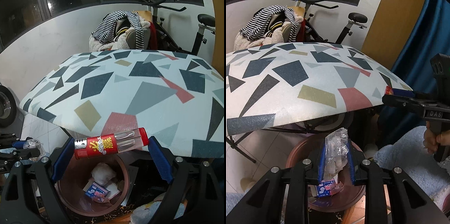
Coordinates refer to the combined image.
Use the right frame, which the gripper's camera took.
What distance is point (257, 82) from the camera at?
=> 0.215 m
Point (259, 64) is how far from the camera?
=> 0.272 m
Distance of the blue snack packet at (326, 188) relative to the reddish-brown trash bin at (295, 153)?
=> 0.232 m
Tell me how far into the scene the reddish-brown trash bin at (295, 153) sits, measured from the camera.
=> 0.282 m
Distance of point (418, 94) from the lens?
=> 0.182 m
